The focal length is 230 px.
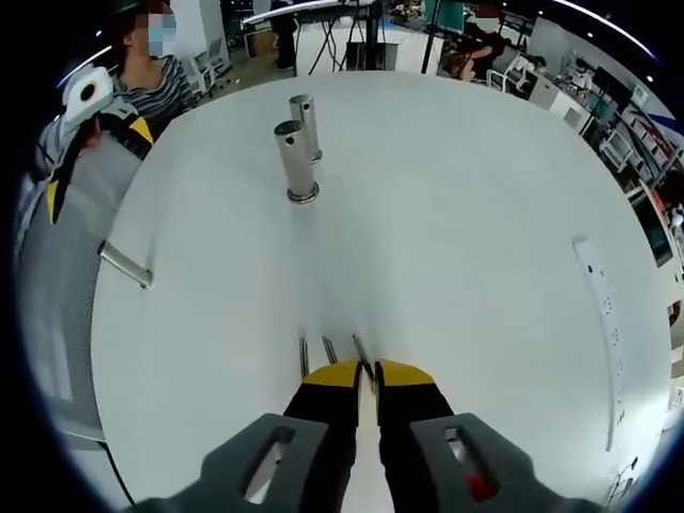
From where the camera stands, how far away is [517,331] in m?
0.130

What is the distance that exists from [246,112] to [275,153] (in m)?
0.145

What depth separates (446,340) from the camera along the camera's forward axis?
0.424 ft

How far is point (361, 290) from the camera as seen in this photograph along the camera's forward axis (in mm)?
143

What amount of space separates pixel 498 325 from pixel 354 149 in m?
0.200

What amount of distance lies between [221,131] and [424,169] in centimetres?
26.6

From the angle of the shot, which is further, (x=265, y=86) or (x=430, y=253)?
(x=265, y=86)

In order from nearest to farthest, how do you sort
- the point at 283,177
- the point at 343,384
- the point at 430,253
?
the point at 343,384 → the point at 430,253 → the point at 283,177

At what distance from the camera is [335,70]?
4.405 feet

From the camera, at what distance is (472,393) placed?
11.3cm

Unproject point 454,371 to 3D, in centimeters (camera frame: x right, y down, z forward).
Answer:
(6.1, 6.8, 12.0)

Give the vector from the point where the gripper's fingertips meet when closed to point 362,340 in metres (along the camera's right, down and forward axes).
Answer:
(0.000, -0.015, 0.004)

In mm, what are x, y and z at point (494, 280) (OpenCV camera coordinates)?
(104, 14, 148)

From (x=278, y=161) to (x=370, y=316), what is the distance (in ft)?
0.546

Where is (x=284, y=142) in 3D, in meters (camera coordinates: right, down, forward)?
(-0.044, -0.074, 0.122)

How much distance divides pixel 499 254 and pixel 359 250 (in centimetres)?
11.4

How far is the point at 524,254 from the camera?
6.26 inches

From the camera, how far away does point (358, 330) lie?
0.432 ft

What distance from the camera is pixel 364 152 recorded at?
0.203 meters

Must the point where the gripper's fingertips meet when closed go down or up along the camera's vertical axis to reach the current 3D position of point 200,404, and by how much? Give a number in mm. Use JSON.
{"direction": "down", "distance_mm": 34}

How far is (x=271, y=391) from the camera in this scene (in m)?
0.112

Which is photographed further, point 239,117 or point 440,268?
point 239,117

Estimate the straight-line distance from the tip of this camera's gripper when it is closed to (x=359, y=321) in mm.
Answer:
27

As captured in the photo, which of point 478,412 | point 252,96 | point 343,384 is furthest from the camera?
point 252,96

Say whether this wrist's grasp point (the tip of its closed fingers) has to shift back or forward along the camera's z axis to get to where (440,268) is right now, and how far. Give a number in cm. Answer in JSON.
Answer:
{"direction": "forward", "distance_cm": 2.6}

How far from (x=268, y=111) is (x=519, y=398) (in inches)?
16.27

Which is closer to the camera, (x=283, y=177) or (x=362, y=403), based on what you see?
(x=362, y=403)
